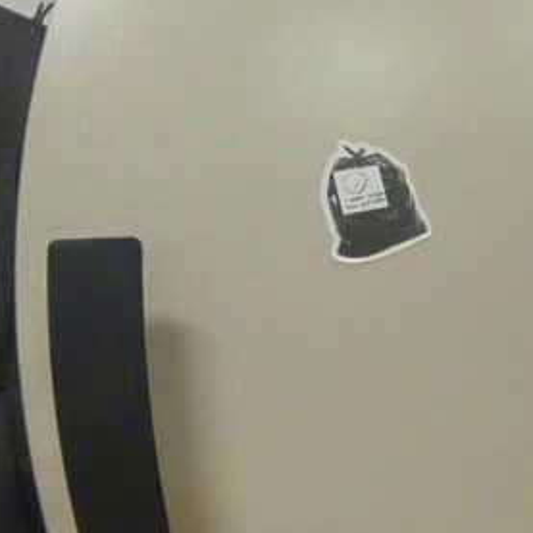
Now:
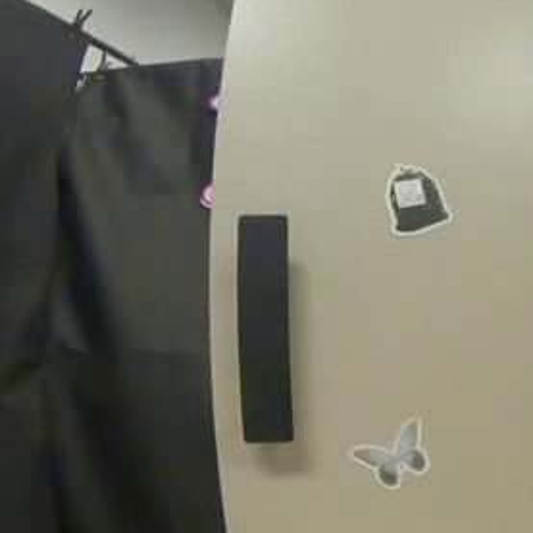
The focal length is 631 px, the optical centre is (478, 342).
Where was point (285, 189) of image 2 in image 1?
[136, 211]
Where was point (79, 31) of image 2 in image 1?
[40, 26]
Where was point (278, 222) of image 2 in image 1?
[116, 266]
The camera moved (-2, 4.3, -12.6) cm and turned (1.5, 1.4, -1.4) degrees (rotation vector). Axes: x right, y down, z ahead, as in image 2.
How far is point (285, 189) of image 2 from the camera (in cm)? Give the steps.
Match in image 1: (136, 211)
Lens distortion: too large to triangulate
Depth ≈ 31.7 cm
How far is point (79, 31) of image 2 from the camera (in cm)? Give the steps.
Match in image 1: (40, 26)
Lens distortion: too large to triangulate
Depth ≈ 106.1 cm
